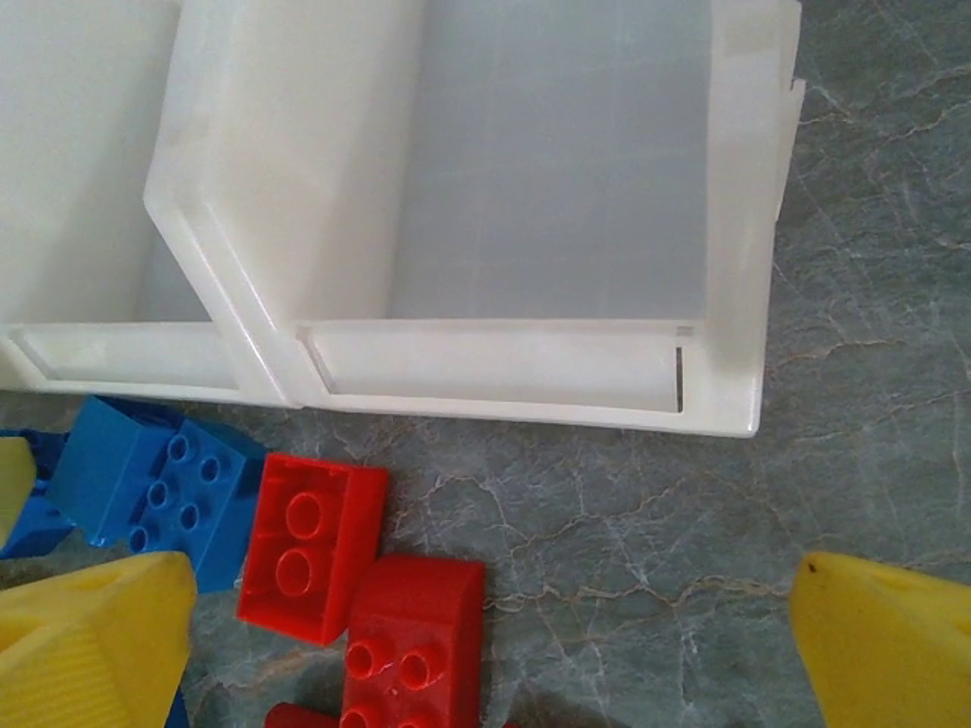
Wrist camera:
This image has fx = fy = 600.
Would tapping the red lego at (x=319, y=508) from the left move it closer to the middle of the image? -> yes
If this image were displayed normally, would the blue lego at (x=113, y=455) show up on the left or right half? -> left
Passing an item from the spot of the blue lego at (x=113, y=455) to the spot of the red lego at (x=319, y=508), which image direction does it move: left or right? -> right
